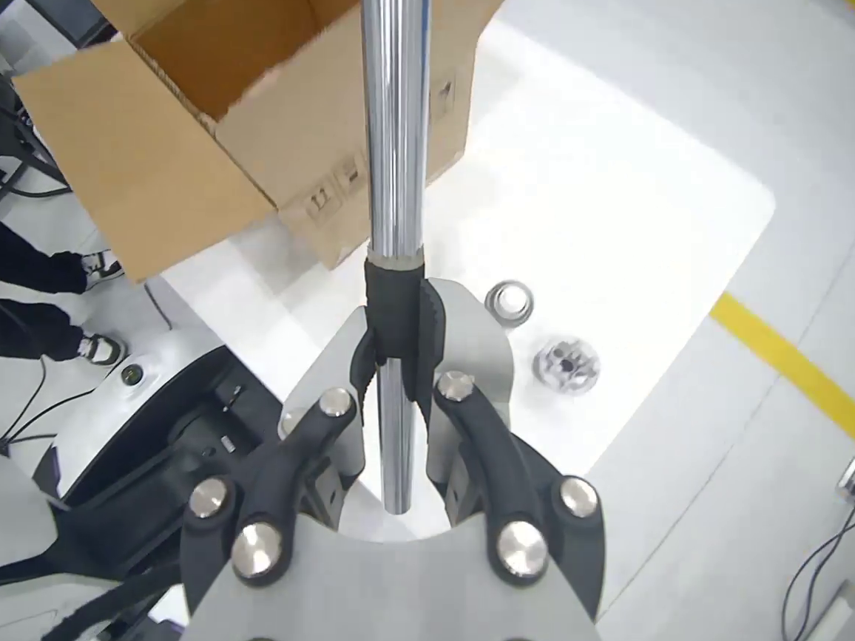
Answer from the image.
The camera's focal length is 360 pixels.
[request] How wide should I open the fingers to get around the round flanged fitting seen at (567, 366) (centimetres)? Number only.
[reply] 5.8
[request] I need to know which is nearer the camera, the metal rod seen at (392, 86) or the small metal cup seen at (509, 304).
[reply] metal rod
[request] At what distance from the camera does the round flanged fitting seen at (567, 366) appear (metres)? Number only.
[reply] 0.348
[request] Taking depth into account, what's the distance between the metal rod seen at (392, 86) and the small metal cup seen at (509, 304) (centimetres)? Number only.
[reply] 26.5
